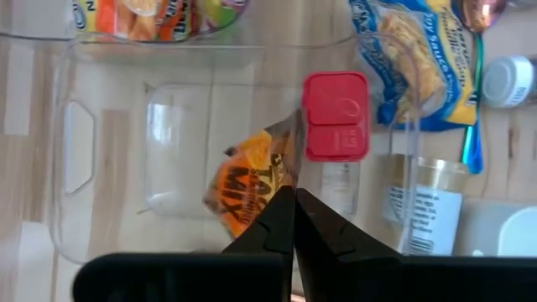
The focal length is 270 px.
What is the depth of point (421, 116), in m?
0.229
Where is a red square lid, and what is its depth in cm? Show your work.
Position in the image: (336, 95)
Edge pixels: (336, 72), (336, 161)
Span in pixels = 161 - 72 = 89 px
Actual span ~ 6.4 cm
Depth = focal length * actual span / span in pixels = 270 * 6.4 / 89 = 19.4 cm
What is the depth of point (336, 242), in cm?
6.3
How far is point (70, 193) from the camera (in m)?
0.314
